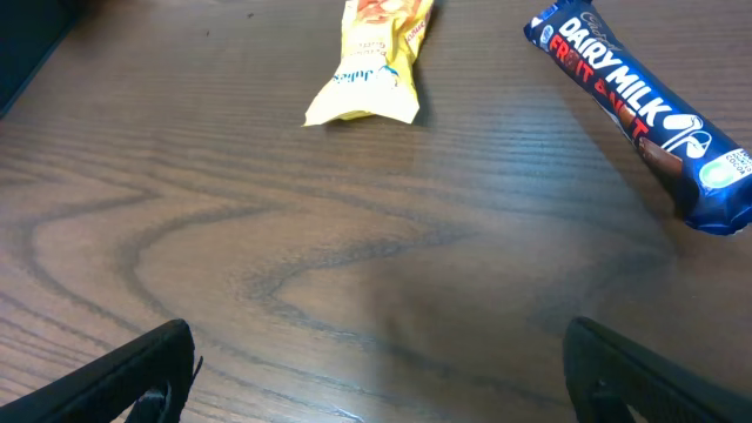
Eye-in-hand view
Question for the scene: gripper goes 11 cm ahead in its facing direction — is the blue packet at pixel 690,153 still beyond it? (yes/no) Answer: no
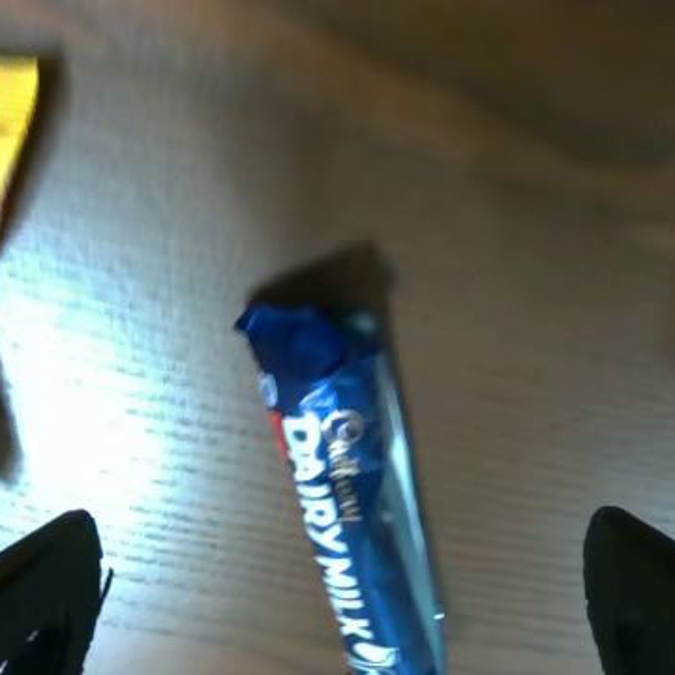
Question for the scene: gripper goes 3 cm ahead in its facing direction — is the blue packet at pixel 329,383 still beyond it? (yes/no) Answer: yes
